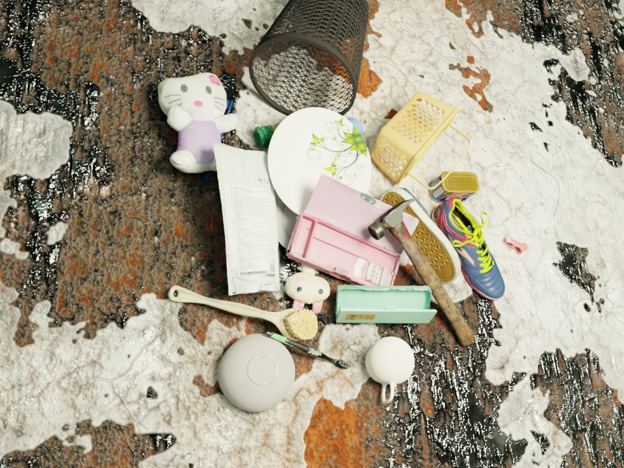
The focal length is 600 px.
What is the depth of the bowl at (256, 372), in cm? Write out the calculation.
Edges: (256, 333), (256, 412)
True size across the view ≈ 13.7 cm
Apparent size = 412 − 333 = 79 px
Distance = focal length × true size ÷ apparent size = 600 × 13.7 ÷ 79 = 104.1 cm
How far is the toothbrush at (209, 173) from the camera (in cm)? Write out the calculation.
Edges: (233, 99), (206, 183)
True size across the view ≈ 17.5 cm
Apparent size = √((233 − 206)² + (183 − 99)²) = 88 px
Distance = focal length × true size ÷ apparent size = 600 × 17.5 ÷ 88 = 119.3 cm
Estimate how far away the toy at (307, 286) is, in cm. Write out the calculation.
Edges: (286, 278), (326, 299)
True size across the view ≈ 8.4 cm
Apparent size = √((326 − 286)² + (299 − 278)²) = 45 px
Distance = focal length × true size ÷ apparent size = 600 × 8.4 ÷ 45 = 112.0 cm
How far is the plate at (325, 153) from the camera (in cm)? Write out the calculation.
Edges: (301, 109), (301, 212)
True size across the view ≈ 20.8 cm
Apparent size = 212 − 109 = 103 px
Distance = focal length × true size ÷ apparent size = 600 × 20.8 ÷ 103 = 121.2 cm
